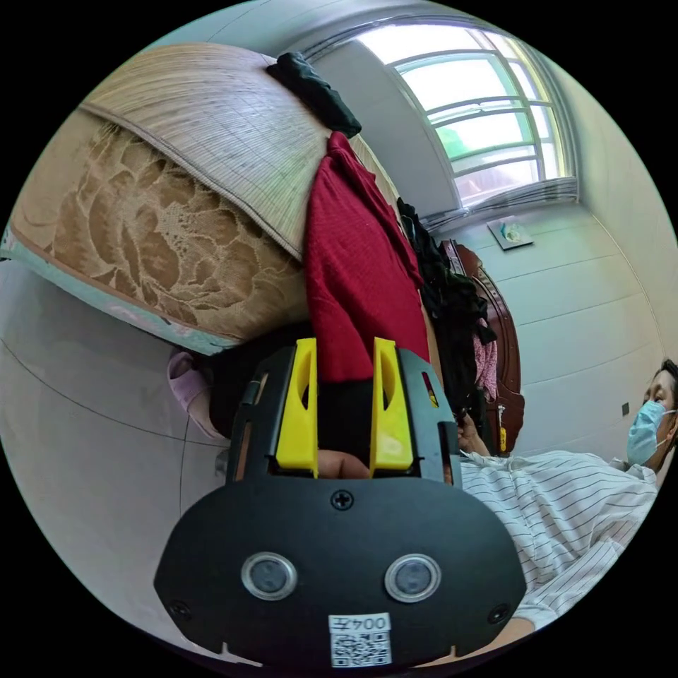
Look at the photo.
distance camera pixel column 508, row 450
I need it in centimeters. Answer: Around 133 cm
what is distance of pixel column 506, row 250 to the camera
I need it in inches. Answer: Around 82 in
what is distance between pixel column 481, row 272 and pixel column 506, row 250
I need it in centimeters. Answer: Around 64 cm
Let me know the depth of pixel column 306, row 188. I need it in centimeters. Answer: Around 30 cm
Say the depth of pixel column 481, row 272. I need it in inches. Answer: Around 87 in
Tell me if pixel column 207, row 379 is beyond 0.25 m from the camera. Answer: Yep
